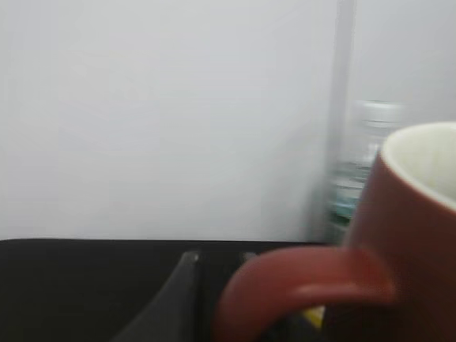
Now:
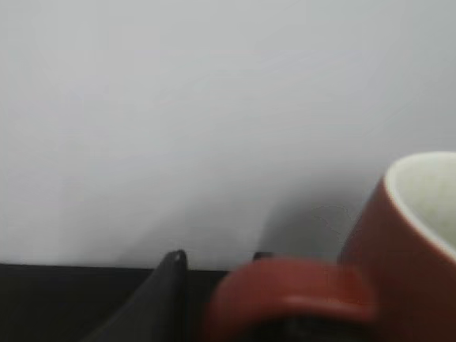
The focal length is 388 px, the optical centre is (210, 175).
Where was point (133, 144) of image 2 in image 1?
[129, 191]
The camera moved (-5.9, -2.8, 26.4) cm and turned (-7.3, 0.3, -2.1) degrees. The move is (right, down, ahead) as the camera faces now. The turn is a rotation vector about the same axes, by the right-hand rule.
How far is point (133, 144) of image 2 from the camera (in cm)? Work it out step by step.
Same point in image 1: (129, 191)
Lens distortion: small
With the camera's turn undone = (129, 191) rotated by (7.3, -0.3, 2.1) degrees = (127, 138)
Disparity in x = 127 - 133 = -6 px, too small to triangulate
Estimated depth ≈ 15.9 cm
